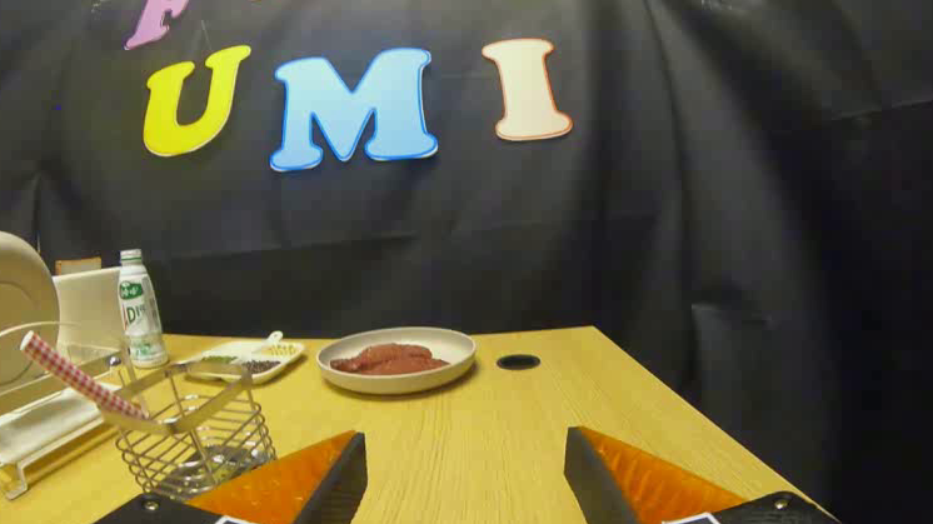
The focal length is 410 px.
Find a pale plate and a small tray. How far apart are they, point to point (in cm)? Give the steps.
Pale plate: pixel (447, 343), depth ≈ 49.2 cm
Small tray: pixel (275, 349), depth ≈ 50.4 cm
Offset across the image ≈ 23.7 cm
Depth offset = 50.4 - 49.2 = 1.2 cm
Total distance = √(offset across the image² + depth offset²) = √(23.7² + 1.2²) = 23.7 cm
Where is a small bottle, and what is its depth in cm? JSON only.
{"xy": [136, 293], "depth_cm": 42.6}
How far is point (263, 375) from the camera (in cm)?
41.6
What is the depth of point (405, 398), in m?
0.364
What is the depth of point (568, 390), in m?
0.346
